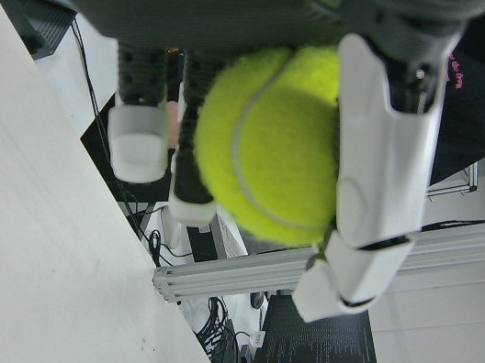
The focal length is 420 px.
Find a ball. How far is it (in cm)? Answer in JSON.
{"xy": [273, 148], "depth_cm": 10.4}
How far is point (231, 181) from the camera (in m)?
0.11
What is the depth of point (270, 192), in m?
0.11
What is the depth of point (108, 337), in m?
0.54
